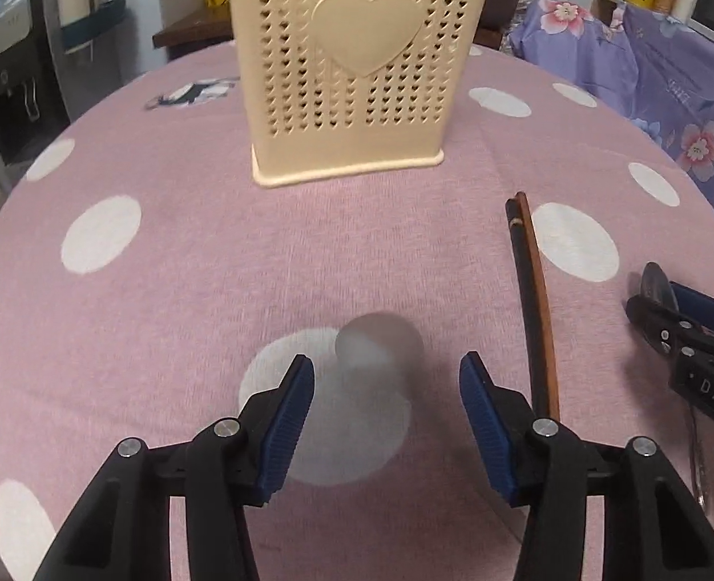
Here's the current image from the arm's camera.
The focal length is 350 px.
How far does the surface at (512, 171) sit from the surface at (309, 14)? -> 18.2 centimetres
What's the as-the-crow-flies distance from the surface at (485, 441) to the surface at (216, 413)? -> 10.6 centimetres
How far away does the surface at (512, 171) sit from the point where this was shot? -> 23.4 centimetres
